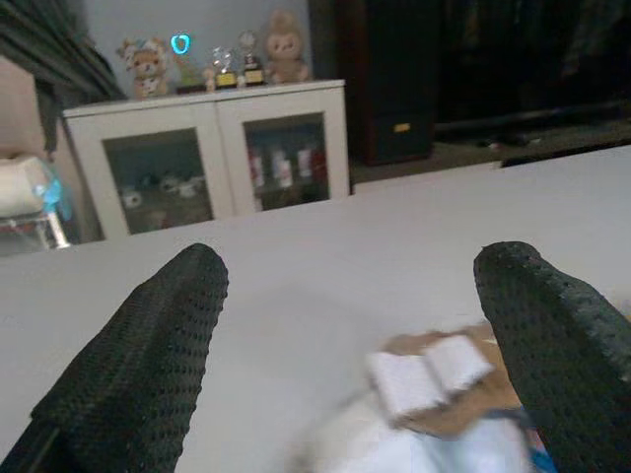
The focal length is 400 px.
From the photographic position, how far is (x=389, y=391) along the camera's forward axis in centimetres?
26.0

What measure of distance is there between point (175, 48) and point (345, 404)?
115.8 cm

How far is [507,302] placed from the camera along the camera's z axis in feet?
0.287

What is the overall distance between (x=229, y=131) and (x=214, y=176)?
0.410ft

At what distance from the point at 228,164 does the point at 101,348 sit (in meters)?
1.044

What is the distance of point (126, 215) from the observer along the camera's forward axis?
1.051 metres

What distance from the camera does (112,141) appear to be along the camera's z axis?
968 mm

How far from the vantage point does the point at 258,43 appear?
1.197 meters

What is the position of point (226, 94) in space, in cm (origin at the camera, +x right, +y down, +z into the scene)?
(-23.3, -36.0, 101.4)

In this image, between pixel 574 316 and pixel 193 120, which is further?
pixel 193 120

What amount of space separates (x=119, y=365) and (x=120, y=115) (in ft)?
3.300

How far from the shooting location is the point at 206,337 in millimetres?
87

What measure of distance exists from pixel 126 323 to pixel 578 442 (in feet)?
0.254

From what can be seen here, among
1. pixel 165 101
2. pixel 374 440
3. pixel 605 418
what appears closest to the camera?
pixel 605 418

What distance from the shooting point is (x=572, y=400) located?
6.6 cm

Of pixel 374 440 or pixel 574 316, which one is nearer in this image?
pixel 574 316

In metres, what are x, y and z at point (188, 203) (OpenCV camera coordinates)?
(-0.352, -0.088, 1.089)

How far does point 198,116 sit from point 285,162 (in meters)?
0.265

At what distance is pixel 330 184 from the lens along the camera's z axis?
1.181m

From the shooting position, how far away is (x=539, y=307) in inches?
2.99

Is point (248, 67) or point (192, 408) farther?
point (248, 67)

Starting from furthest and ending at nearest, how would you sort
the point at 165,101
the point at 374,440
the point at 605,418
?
the point at 165,101 → the point at 374,440 → the point at 605,418

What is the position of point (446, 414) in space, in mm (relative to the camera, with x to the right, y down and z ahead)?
(77, 107, 240)
